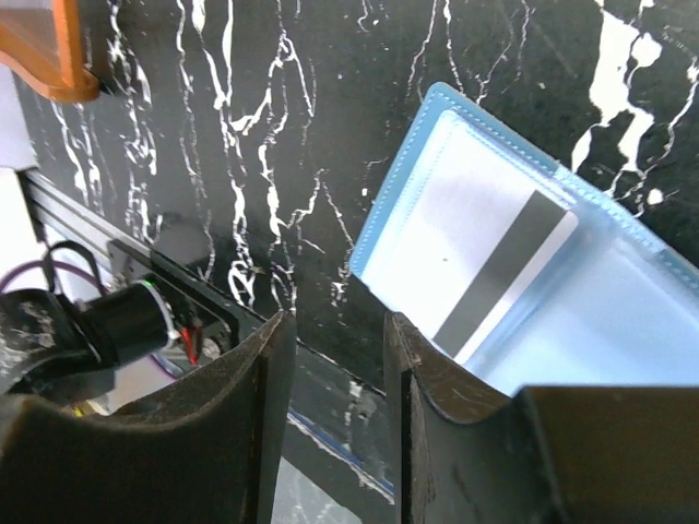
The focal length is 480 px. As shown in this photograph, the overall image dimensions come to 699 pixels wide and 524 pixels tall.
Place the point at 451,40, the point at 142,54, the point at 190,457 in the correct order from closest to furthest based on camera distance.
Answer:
the point at 190,457 < the point at 451,40 < the point at 142,54

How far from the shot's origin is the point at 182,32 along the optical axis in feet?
0.917

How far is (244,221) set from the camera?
0.303 m

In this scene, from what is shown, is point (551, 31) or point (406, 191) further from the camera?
point (406, 191)

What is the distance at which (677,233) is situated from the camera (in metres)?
0.145

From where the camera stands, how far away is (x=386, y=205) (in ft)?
0.706

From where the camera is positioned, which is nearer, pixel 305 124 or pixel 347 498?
pixel 305 124

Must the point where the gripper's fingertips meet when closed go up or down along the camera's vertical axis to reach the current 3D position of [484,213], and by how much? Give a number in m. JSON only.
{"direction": "up", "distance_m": 0.037}

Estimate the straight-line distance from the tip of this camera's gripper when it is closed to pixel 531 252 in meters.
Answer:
0.075

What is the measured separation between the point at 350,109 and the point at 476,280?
0.095 metres

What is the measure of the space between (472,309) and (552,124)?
7.7 cm

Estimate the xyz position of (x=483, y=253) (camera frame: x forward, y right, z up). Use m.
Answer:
(0.182, 0.052, 0.003)

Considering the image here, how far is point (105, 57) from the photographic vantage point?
35.2 centimetres

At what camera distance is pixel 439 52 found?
17.8 centimetres

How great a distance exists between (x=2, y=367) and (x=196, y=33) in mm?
246

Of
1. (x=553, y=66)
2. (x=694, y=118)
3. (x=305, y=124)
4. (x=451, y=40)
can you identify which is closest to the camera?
(x=694, y=118)

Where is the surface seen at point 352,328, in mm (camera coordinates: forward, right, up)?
(266, 2, -37)

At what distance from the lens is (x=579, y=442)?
0.031 m

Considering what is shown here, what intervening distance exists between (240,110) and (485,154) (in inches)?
6.10

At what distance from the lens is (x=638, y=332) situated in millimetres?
151

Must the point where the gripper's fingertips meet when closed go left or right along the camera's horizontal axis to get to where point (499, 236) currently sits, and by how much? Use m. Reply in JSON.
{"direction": "right", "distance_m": 0.060}

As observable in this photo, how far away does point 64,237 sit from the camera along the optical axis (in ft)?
1.856

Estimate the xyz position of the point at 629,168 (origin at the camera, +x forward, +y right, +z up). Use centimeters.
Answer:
(14.8, 8.9, 3.0)

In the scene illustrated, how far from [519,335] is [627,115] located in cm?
8.6

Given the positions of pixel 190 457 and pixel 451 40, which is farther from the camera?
pixel 451 40

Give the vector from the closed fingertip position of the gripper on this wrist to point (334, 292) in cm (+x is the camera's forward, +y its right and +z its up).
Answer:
(11.6, -0.4, 0.2)

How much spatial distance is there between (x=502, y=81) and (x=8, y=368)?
1.109ft
